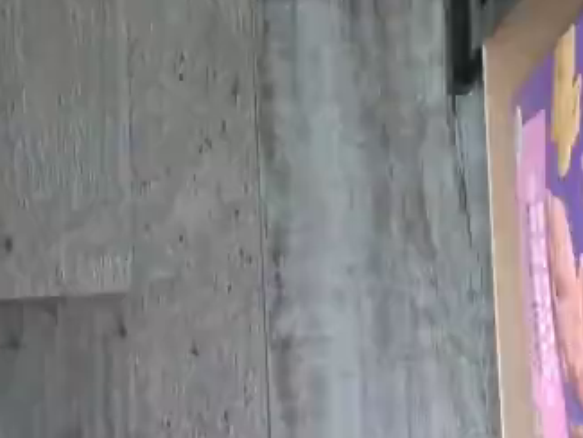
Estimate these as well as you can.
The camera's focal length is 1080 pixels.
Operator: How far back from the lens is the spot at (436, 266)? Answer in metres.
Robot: 0.467 metres
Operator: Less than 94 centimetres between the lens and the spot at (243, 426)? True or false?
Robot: true
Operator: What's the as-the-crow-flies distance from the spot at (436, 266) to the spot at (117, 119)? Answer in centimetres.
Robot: 15.4 centimetres
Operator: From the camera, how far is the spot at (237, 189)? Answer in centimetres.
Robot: 47.1 centimetres
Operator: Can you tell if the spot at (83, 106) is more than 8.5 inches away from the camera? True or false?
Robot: true
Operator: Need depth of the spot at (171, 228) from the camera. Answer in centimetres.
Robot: 47.1 centimetres
